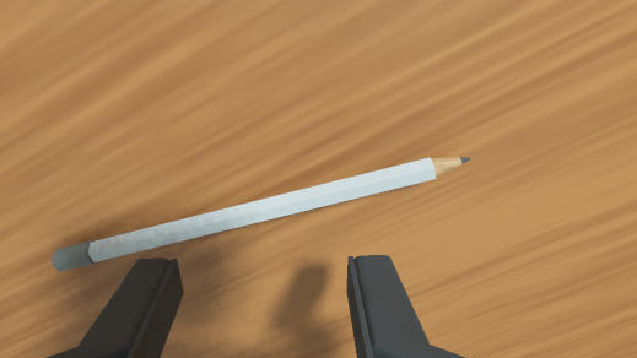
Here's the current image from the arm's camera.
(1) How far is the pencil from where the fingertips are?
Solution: 2 cm
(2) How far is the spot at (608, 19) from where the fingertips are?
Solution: 11 cm
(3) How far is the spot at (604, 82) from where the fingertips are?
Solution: 11 cm
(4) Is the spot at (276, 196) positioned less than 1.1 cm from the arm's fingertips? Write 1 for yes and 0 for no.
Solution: 0
